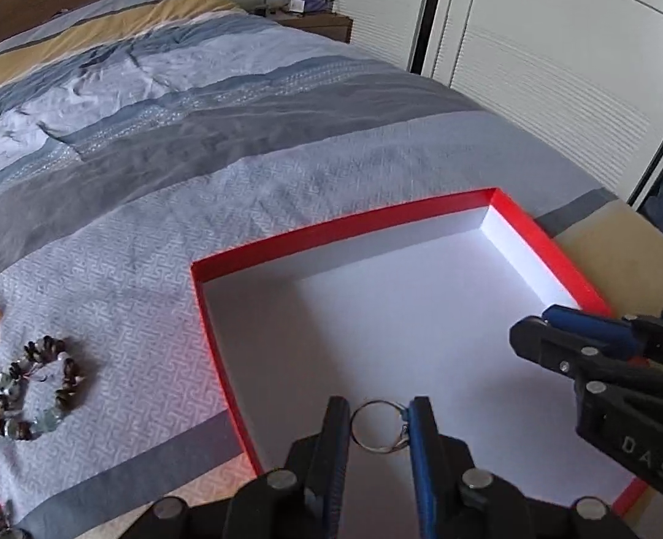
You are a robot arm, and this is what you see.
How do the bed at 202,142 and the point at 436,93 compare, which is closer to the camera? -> The bed at 202,142
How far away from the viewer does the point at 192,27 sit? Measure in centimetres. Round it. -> Roughly 83cm
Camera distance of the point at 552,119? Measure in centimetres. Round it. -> Roughly 92cm
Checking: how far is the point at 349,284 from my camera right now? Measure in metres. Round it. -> Roughly 0.22m
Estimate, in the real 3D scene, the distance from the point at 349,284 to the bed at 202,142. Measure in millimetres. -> Roughly 215mm
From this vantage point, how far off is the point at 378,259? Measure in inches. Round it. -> Roughly 9in
